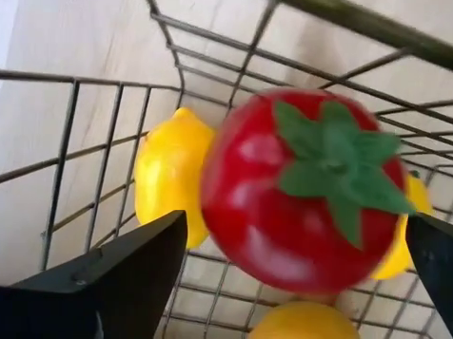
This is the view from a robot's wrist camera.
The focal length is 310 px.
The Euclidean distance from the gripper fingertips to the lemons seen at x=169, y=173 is 2.5 inches.
